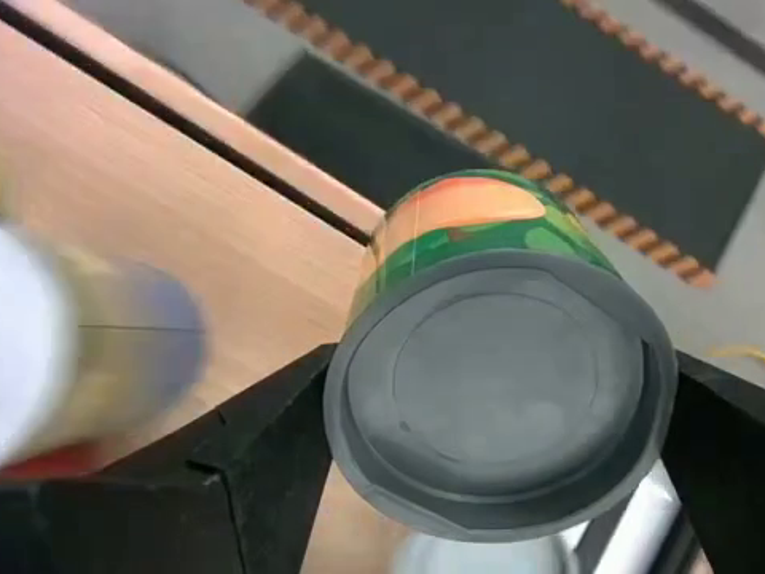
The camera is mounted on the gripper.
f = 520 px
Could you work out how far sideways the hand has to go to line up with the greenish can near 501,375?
left by 0.1 inches
